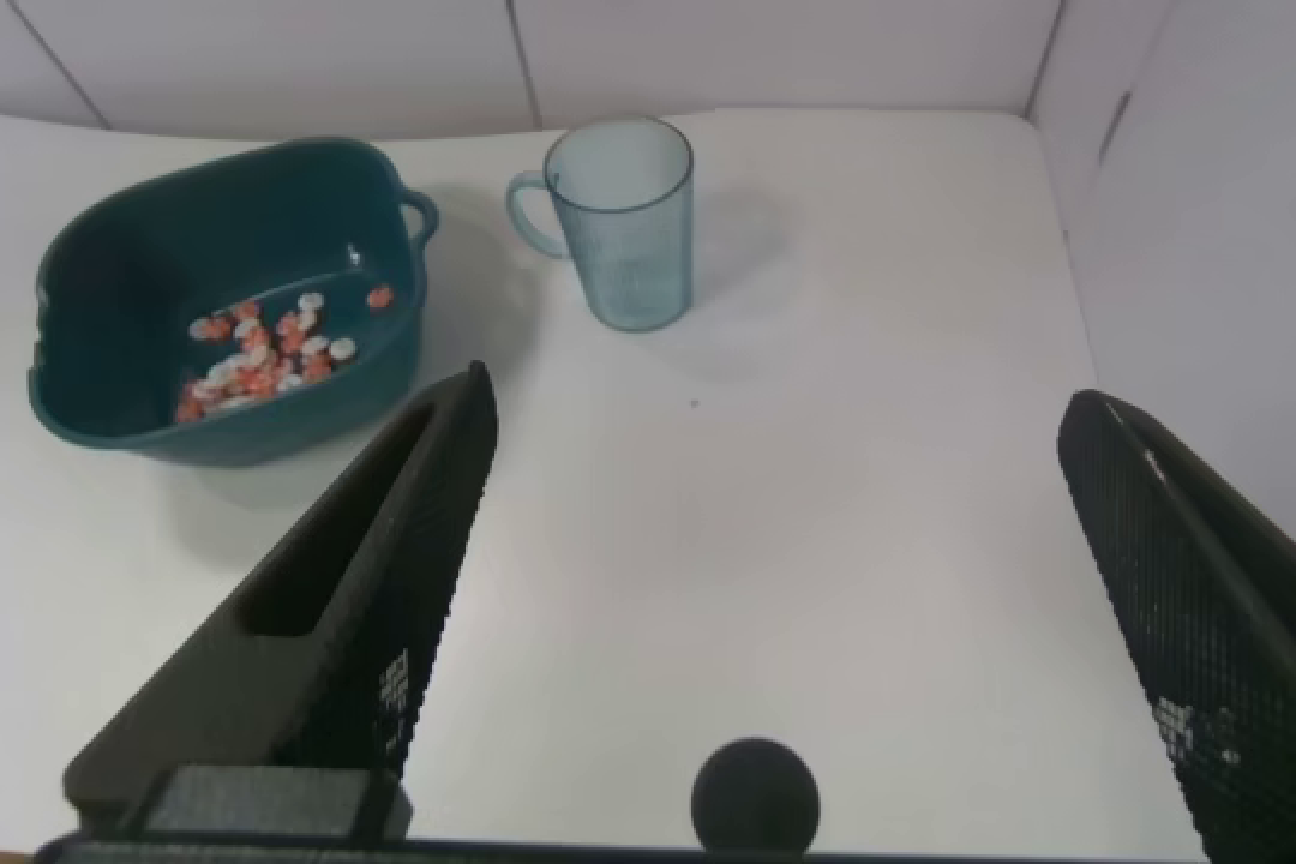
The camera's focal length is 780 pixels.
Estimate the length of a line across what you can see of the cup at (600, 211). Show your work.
Physical size ≈ 11.8 cm
Endpoints: (600, 123), (600, 320)
Size in pixels = 320 − 123 = 197 px
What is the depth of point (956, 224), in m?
0.553
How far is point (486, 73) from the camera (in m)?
0.626
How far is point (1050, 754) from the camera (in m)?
0.362
